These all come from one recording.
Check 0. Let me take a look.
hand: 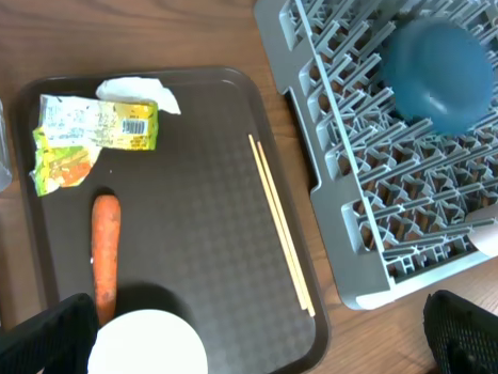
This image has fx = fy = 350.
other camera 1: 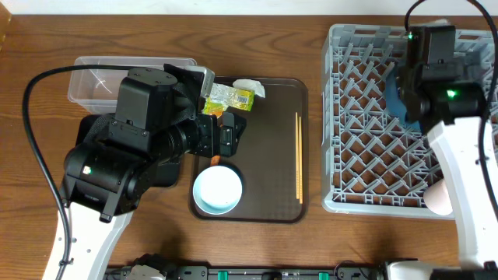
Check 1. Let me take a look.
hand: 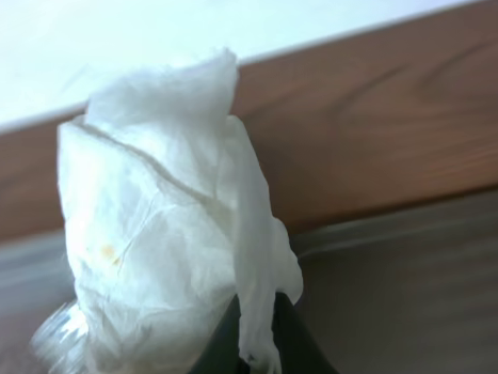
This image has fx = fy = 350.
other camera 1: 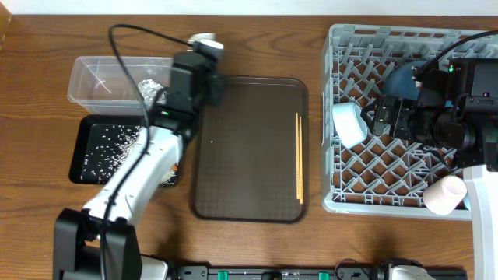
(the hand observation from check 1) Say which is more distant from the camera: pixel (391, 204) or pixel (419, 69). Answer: Pixel (419, 69).
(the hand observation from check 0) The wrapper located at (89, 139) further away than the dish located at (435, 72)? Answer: No.
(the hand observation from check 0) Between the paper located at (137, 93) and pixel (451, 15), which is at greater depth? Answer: Pixel (451, 15).
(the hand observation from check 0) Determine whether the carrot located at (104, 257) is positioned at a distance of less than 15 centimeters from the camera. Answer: No.
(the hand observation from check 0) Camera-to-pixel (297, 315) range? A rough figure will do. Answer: 44 centimeters.
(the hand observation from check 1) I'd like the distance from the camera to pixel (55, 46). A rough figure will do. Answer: 35 centimeters.
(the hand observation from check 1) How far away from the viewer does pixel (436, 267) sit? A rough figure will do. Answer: 26 centimeters.
